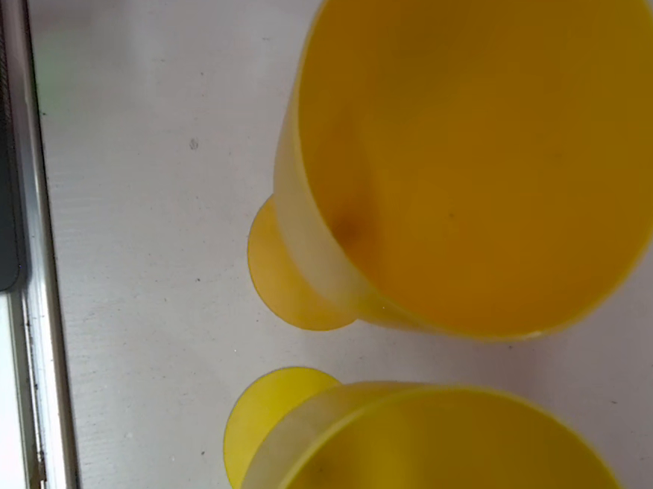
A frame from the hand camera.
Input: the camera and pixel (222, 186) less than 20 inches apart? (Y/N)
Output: Y
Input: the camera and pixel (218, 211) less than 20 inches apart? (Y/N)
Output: Y
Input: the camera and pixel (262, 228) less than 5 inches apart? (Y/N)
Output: N
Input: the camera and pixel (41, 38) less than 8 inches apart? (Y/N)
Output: N
